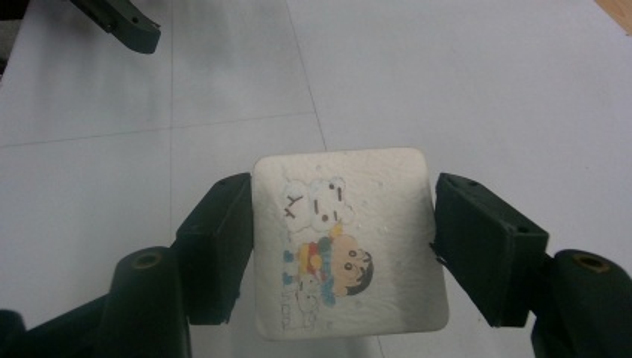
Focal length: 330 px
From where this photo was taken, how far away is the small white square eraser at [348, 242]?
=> About 0.085 meters
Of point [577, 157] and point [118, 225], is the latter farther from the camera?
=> No
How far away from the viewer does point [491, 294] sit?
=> About 0.069 meters
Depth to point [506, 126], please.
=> About 0.220 meters
